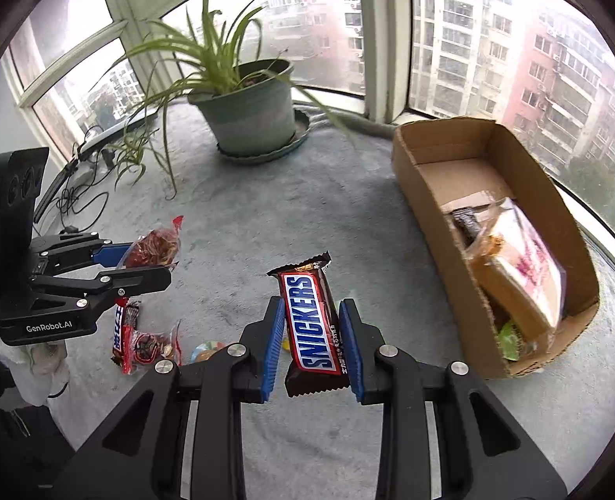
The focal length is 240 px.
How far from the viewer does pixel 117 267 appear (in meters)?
0.149

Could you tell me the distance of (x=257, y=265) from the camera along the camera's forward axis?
0.779 feet

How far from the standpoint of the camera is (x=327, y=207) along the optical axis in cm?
26.2

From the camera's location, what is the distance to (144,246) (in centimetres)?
15.1

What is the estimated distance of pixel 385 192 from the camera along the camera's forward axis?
261mm

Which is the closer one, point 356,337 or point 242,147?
point 356,337

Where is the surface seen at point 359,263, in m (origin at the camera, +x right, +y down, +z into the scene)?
(0.049, 0.012, 0.222)

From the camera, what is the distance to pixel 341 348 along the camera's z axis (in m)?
0.102

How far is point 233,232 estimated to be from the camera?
264 mm

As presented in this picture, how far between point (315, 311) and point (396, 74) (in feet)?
1.054

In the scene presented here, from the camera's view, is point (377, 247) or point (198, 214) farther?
point (198, 214)

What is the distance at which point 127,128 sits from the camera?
398 millimetres

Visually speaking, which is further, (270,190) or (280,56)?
(280,56)

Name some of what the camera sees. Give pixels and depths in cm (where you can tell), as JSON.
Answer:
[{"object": "wrapped bread packet", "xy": [519, 267]}, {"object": "box", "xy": [425, 216], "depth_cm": 19.9}]

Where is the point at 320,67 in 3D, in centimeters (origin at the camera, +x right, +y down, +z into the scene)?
(2.2, -32.5, 34.3)

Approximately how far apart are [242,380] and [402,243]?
201 millimetres

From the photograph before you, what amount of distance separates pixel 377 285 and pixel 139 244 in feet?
0.655

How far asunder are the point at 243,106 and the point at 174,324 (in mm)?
254
